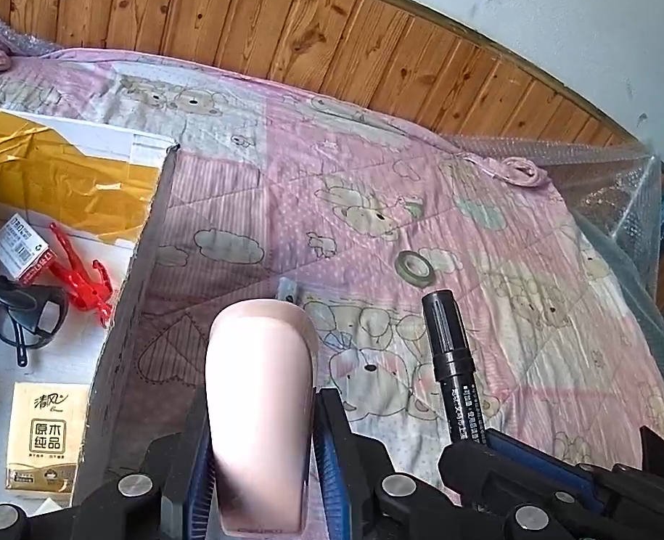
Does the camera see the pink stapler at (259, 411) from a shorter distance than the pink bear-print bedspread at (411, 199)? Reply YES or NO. YES
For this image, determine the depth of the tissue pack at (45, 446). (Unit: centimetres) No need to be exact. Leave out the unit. 21
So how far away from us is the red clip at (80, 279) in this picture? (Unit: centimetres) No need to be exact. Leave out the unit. 31
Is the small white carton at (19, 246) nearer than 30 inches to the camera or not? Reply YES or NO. YES
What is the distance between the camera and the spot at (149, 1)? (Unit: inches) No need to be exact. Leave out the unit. 22
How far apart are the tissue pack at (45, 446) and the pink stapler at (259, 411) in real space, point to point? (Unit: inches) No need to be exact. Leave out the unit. 8
